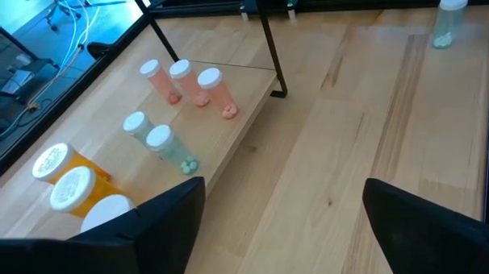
In the wrist camera, up or down from the end effector centerline, how far is the small teal bottle at x=449, y=20?
A. up by 3.7 inches B. down by 3.7 inches
A. up by 3.7 inches
In the wrist camera, up or down from the end effector centerline, how far is the white cap at x=114, y=205?
A. down by 2.4 inches B. up by 2.4 inches
A. down by 2.4 inches
Along the approach axis, how far is the small teal bottle at x=449, y=20 ahead of the jaws?
A. 10.0 inches B. 5.9 inches
A. 10.0 inches
how much do we shift the wrist sideways to center the fingers on the white cap at x=114, y=205
A. left by 5.1 inches B. right by 5.1 inches
A. left by 5.1 inches
Where does the small teal bottle at x=449, y=20 sit, left or right, with respect to the gripper?
A. left B. right
B. right
Report the distance the white cap at x=114, y=205 lies ahead of the fingertips along the gripper's heading.
A. 3.4 inches B. 2.3 inches C. 1.5 inches
A. 3.4 inches
